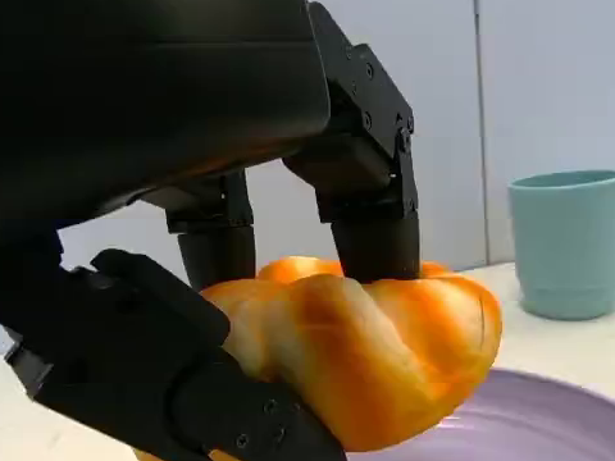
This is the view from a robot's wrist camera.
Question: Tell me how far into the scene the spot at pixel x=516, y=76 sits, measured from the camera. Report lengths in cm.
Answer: 42.7

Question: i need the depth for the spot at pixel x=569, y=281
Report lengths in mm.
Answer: 316

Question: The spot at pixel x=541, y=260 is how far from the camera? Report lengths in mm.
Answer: 323

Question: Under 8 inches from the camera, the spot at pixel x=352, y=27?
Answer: No.

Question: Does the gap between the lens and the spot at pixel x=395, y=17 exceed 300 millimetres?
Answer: Yes.

